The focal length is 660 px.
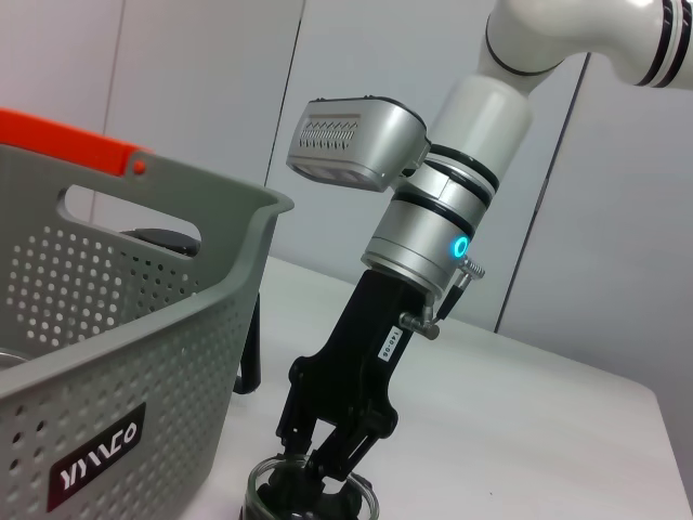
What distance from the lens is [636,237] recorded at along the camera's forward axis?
2.823 ft

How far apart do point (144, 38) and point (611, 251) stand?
0.625 meters

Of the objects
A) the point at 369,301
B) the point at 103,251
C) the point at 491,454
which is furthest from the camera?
the point at 491,454

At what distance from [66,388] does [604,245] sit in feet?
2.566

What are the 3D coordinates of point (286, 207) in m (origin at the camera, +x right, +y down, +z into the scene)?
(-0.030, -0.033, 0.380)

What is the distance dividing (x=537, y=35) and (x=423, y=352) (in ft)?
1.435

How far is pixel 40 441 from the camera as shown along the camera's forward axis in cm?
22.9

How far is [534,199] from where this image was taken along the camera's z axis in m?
0.885

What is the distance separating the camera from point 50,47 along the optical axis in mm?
530

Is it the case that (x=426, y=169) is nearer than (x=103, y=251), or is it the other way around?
(x=426, y=169)

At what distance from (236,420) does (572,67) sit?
623mm

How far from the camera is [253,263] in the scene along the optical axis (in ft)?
1.155

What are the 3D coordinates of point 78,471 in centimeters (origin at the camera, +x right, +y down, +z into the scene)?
(-10.1, 8.0, 25.7)

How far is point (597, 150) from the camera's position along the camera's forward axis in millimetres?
856

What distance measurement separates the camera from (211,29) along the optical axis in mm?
734

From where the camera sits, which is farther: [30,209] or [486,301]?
[486,301]

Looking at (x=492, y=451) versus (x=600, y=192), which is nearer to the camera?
(x=492, y=451)

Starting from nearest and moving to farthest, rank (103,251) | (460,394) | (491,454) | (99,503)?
(99,503)
(103,251)
(491,454)
(460,394)

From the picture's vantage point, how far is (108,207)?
668mm

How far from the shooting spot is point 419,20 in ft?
2.911

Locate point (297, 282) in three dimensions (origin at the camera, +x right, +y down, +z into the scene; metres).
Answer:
(-0.057, 0.025, 0.901)

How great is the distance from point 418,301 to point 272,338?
1.079ft

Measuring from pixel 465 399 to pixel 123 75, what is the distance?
17.95 inches
